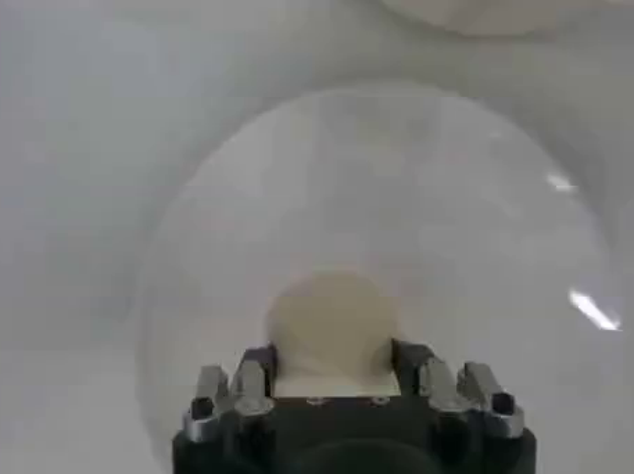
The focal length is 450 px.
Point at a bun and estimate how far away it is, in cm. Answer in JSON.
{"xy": [330, 329], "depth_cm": 20.7}
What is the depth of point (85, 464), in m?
0.255
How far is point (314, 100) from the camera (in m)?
0.269
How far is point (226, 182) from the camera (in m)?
0.261
